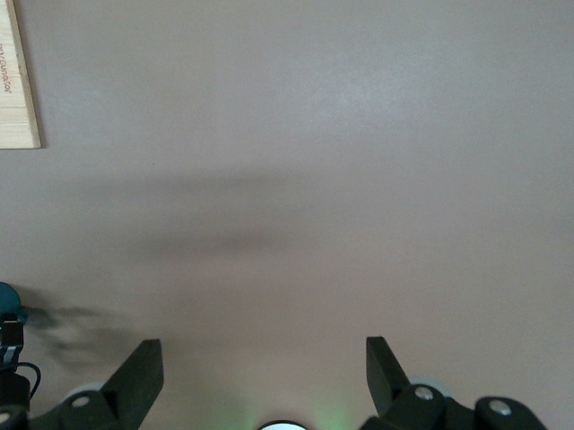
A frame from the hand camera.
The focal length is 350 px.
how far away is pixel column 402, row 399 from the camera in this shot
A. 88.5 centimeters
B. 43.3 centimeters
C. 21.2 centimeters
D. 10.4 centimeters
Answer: D
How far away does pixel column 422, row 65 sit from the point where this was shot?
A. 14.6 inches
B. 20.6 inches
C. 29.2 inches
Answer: B
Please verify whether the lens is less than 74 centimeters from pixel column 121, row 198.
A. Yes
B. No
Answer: A
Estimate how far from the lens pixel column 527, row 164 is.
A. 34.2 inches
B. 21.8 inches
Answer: B
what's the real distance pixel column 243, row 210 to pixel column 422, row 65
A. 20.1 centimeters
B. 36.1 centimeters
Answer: B
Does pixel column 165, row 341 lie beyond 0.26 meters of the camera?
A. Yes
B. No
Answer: A
